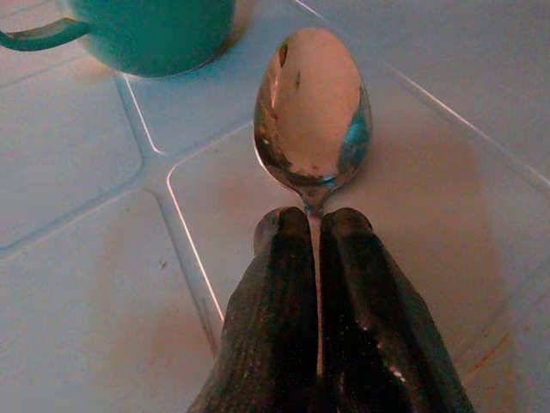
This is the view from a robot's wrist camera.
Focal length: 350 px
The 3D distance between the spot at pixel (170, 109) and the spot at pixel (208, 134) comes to 23 millimeters.
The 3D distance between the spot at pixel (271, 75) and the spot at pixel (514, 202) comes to 88 millimeters.
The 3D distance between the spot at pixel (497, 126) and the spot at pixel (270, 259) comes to 100 millimeters.
